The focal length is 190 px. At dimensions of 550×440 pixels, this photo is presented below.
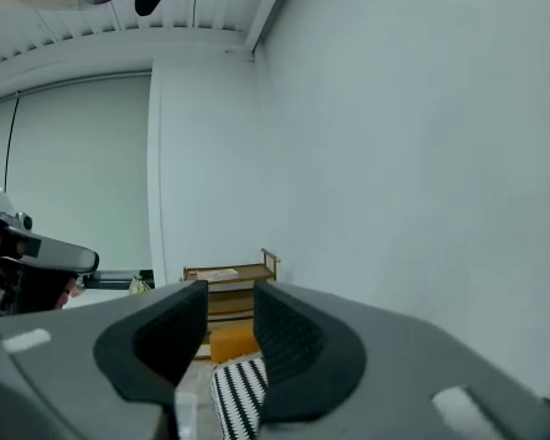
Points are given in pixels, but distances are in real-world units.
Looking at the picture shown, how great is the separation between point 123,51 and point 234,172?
1.600 m

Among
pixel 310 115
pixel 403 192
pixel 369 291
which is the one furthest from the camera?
pixel 310 115

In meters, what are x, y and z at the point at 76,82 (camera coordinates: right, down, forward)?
(-1.932, -1.342, 0.892)

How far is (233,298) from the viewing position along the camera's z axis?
154.2 cm

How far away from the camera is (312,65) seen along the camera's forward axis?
0.950 metres

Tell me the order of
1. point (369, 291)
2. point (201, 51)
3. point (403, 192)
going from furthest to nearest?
1. point (201, 51)
2. point (369, 291)
3. point (403, 192)

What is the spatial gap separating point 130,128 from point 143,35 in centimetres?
94.8

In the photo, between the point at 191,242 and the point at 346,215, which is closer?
the point at 346,215

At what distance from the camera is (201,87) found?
1.334 metres

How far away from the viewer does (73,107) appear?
942 mm

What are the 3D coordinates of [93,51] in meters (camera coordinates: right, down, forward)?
(-1.568, -1.507, 0.763)

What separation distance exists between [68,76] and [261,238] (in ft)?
8.500

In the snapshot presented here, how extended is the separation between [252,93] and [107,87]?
147.1 centimetres

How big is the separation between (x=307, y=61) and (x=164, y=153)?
4.165 ft

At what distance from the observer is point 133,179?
4.268 feet

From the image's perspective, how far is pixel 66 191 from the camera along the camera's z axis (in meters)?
1.046

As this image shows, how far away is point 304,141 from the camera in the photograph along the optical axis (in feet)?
3.925

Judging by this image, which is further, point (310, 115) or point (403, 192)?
point (310, 115)

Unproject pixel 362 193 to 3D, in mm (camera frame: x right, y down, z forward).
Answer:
(408, -110, 870)

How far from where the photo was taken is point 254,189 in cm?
159.6

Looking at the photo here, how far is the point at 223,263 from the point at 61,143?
195.2 cm

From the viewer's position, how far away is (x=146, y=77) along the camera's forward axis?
3.973 feet

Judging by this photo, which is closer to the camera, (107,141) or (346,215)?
(346,215)
